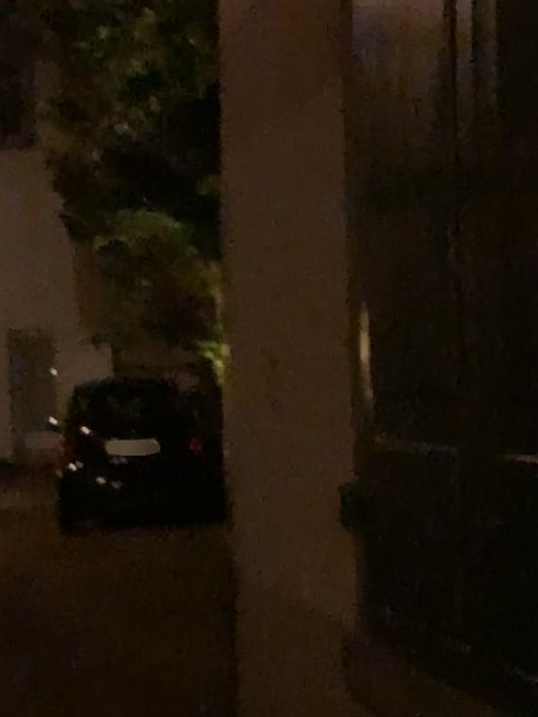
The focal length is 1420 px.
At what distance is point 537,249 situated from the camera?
7.49 feet

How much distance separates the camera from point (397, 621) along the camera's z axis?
118 inches

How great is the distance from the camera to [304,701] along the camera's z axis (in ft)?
12.2

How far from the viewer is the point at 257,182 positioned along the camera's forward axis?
3.77 metres

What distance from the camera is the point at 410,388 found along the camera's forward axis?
9.45 feet

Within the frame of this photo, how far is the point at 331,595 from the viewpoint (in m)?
3.58

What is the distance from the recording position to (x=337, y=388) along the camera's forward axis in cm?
366
